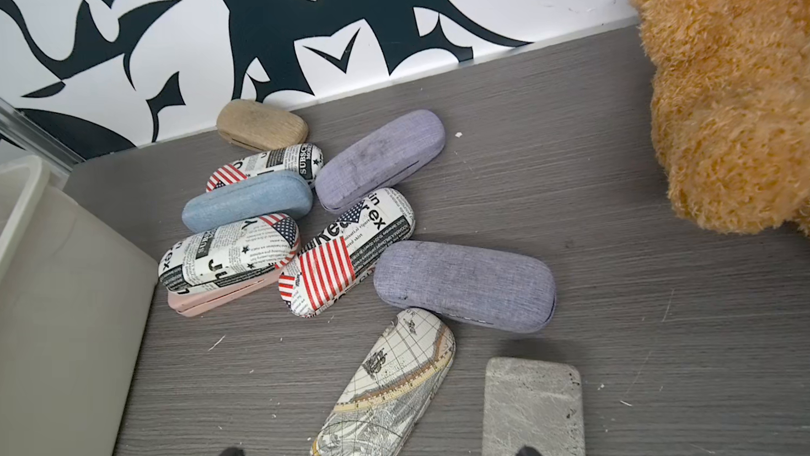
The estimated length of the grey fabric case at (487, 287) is 15.6 centimetres.
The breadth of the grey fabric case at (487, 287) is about 6.1 centimetres.
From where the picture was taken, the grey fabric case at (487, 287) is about 30.5 centimetres away.
